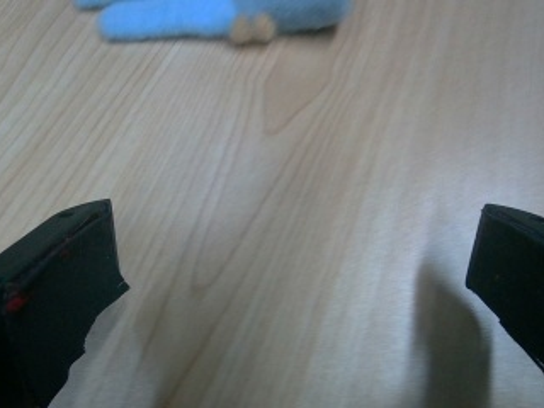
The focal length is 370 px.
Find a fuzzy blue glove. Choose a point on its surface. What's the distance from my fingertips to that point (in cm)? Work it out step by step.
Where the fingertips would meet: at (289, 228), depth ≈ 11.4 cm
Fuzzy blue glove: at (135, 21), depth ≈ 15.4 cm
Forward = object depth - fingertip depth = 15.4 - 11.4 = 4.0 cm
Right of the fingertips ≈ -6.1 cm
Down from the fingertips ≈ -8.4 cm
Distance = √(forward² + right² + down²) = √(4.0² + (-6.1)² + (-8.4)²) = 11.1 cm
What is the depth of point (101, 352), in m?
0.10
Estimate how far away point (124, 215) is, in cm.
11.9
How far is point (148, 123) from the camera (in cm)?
13.6
